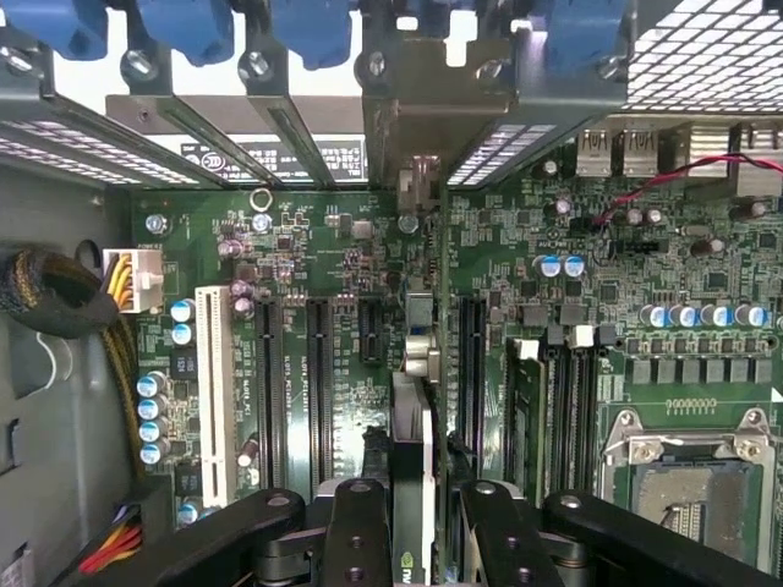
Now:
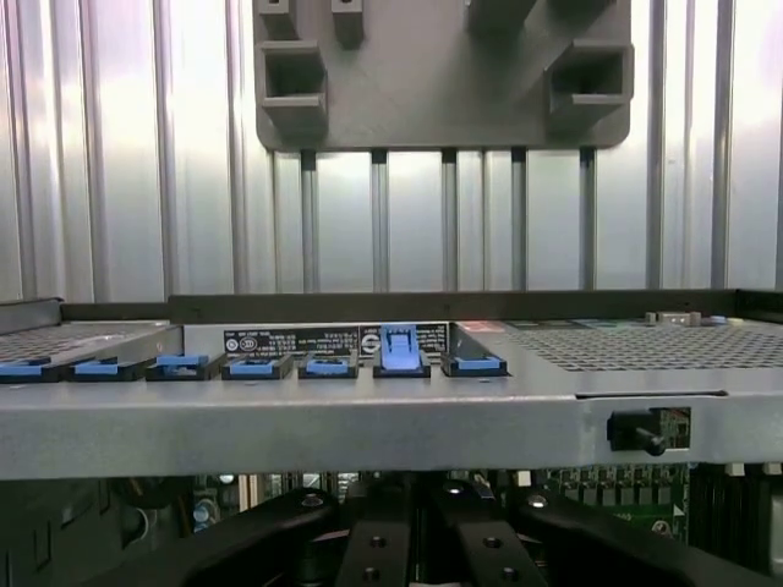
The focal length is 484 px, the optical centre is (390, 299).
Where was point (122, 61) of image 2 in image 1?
out of view
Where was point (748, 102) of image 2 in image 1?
out of view
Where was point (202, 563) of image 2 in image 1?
on the gripper
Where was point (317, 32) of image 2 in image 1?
out of view
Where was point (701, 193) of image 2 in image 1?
out of view
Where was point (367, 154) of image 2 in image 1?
out of view
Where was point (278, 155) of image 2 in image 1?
out of view
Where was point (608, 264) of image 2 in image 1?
hidden
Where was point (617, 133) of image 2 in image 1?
out of view
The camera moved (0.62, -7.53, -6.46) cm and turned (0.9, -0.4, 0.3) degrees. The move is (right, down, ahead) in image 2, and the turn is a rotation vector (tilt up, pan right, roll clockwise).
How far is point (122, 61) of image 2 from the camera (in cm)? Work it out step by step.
In image 1: out of view, so can't triangulate
Depth by eye ≈ 26.1 cm
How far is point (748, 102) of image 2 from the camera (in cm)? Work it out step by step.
In image 1: out of view, so can't triangulate
Depth by eye ≈ 27.5 cm
